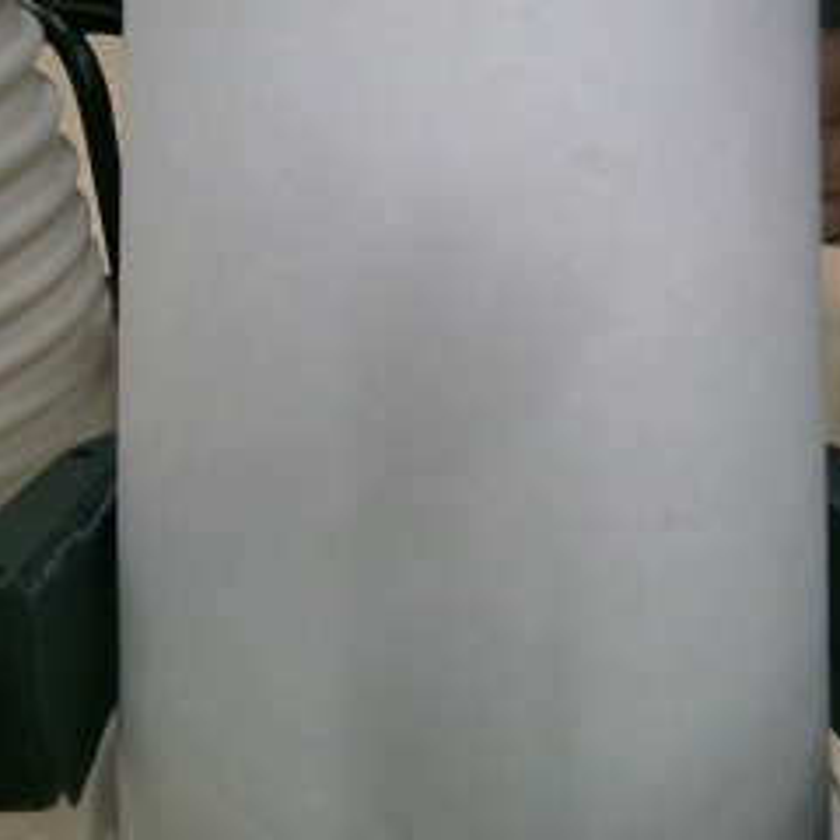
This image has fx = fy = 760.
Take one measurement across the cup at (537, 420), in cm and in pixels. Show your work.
True span: about 6.1 cm
Edge pixels: (120, 420), (820, 420)
Span in pixels = 820 - 120 = 700 px
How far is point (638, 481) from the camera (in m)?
0.055
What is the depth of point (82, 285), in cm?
16.4
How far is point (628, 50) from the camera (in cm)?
5.2
